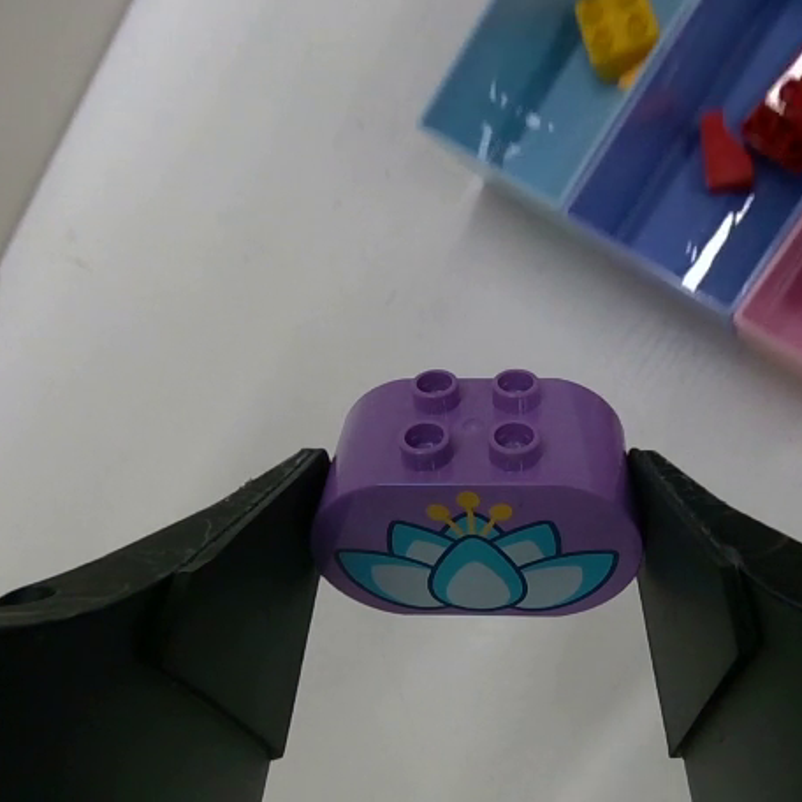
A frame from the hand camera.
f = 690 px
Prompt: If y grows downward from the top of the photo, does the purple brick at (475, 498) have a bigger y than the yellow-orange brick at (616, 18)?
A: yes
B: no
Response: A

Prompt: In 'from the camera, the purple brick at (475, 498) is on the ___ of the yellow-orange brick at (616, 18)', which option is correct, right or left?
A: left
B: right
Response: A

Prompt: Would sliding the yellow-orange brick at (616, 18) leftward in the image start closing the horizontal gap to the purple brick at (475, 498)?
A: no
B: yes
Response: B

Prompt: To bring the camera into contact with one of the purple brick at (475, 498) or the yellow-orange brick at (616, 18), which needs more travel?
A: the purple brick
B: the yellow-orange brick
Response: B

